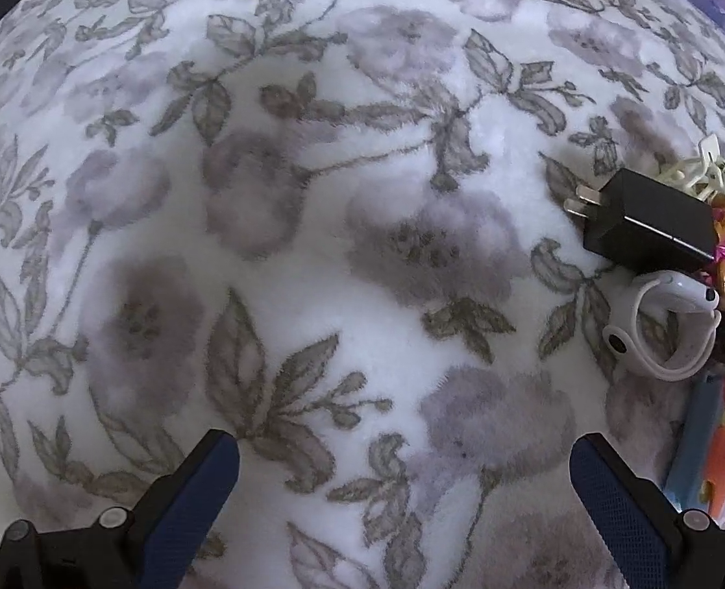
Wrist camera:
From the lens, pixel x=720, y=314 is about 12.8 cm away.
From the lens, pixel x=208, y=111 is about 17.2 cm away.
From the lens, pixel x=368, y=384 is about 14.5 cm away.
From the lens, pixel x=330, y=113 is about 17.2 cm away.
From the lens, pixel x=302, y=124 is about 17.0 cm away.
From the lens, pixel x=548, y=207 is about 16.3 cm away.
